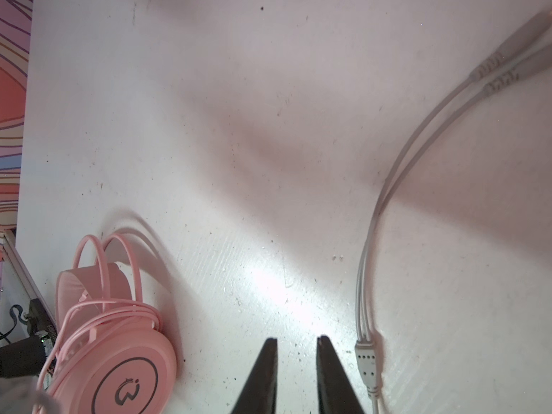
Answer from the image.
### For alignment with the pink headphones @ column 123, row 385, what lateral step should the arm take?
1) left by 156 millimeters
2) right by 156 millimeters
1

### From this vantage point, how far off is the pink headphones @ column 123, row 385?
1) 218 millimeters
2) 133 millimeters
1

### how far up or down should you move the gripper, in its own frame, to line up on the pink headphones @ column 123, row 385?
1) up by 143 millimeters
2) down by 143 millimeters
2

